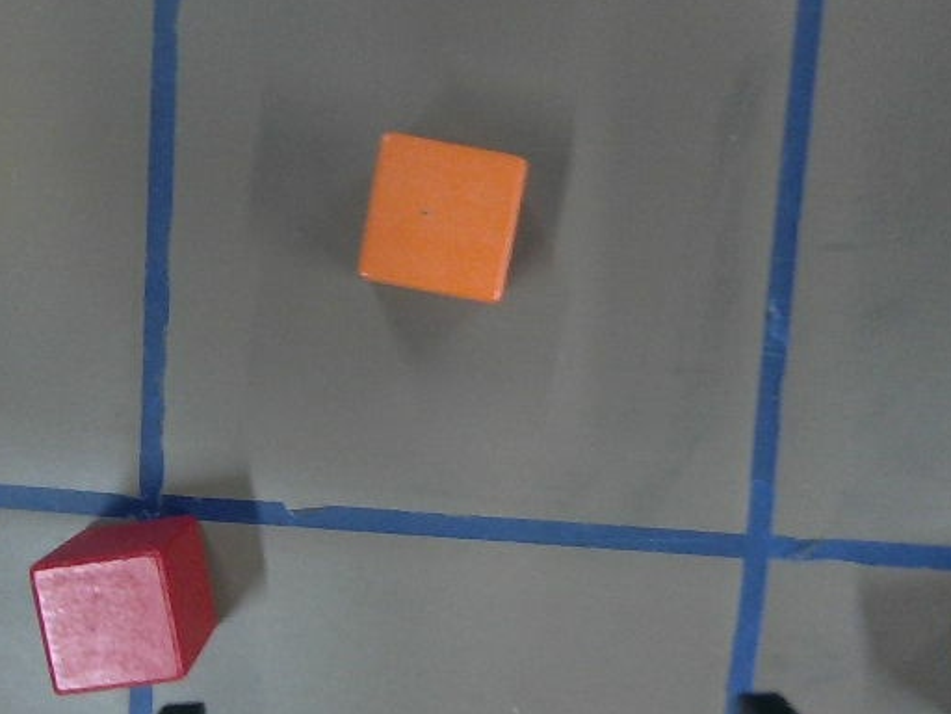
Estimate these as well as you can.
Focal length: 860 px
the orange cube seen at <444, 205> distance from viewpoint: 285 millimetres
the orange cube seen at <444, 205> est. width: 49 millimetres
